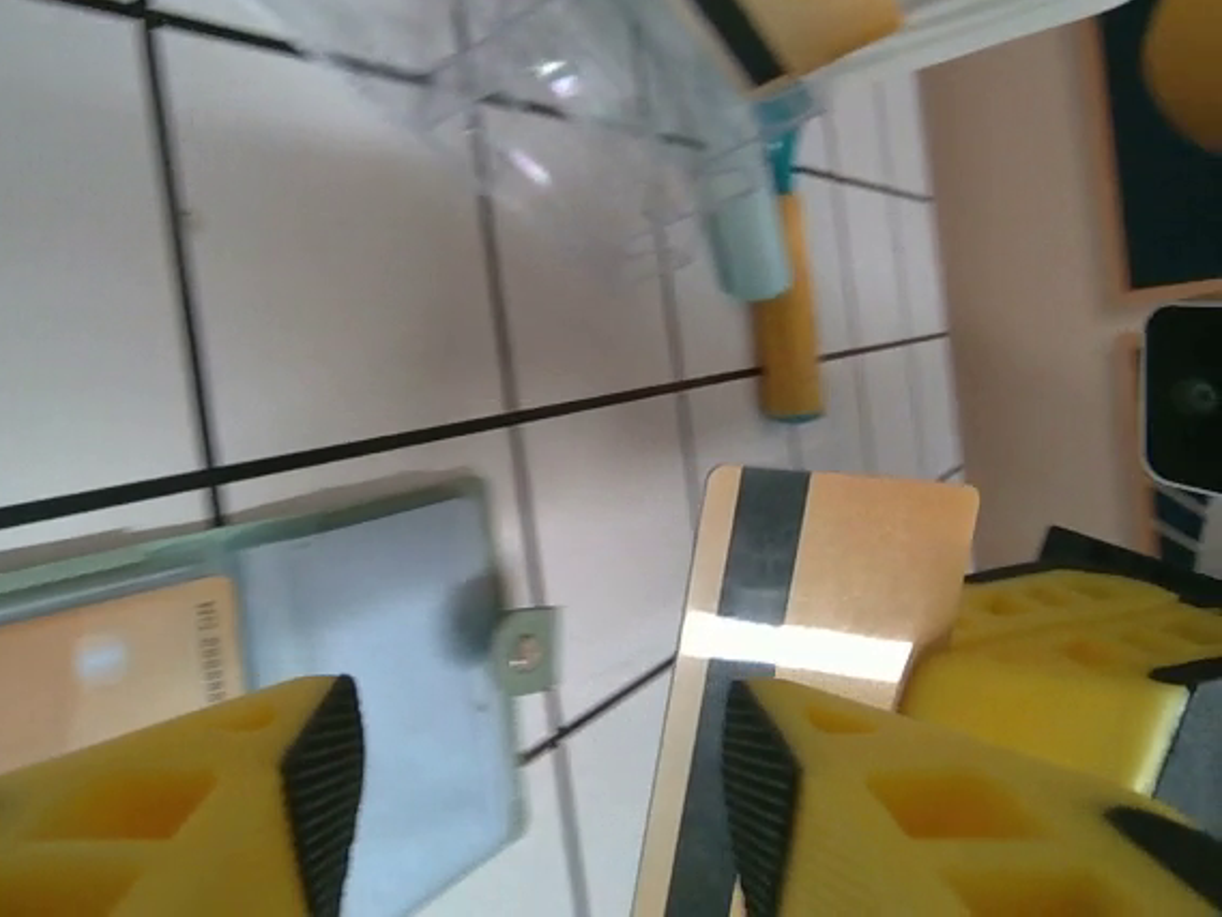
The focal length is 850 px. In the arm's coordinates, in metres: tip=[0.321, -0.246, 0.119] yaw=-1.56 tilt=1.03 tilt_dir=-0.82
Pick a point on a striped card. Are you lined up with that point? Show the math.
Striped card: pixel (815, 598)
Spot straight below the gripper: (120, 645)
Error right in the image ≈ 0.065 m
Error up in the image ≈ 0.009 m
Image right, in the arm's axes = (cos(yaw), sin(yaw)) = (cos(-1.56), sin(-1.56)) = (0.011, -1.000)
Image up, in the arm's axes = (-sin(yaw), cos(yaw)) = (1.000, 0.011)
Move = error right × image right + error up × image up = 0.065 × (0.011, -1.000) + 0.009 × (1.000, 0.011) = (0.010, -0.065) m
Goal = tip + move = (0.321, -0.246) + (0.010, -0.065) = (0.331, -0.311) m
Distance to move = √(0.010² + (-0.065)²) = 0.066 m
Lined up (within 0.02 m)? 0.066 ≥ 0.02, so no
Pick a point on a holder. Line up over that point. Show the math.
Holder: pixel (366, 619)
Spot straight below the gripper: (120, 645)
Error right in the image ≈ 0.056 m
Error up in the image ≈ 0.001 m
Image right, in the arm's axes = (cos(yaw), sin(yaw)) = (cos(-1.56), sin(-1.56)) = (0.011, -1.000)
Image up, in the arm's axes = (-sin(yaw), cos(yaw)) = (1.000, 0.011)
Move = error right × image right + error up × image up = 0.056 × (0.011, -1.000) + 0.001 × (1.000, 0.011) = (0.002, -0.056) m
Goal = tip + move = (0.321, -0.246) + (0.002, -0.056) = (0.323, -0.302) m
Distance to move = √(0.002² + (-0.056)²) = 0.056 m
Lined up already (within 0.02 m)? 0.056 ≥ 0.02, so no
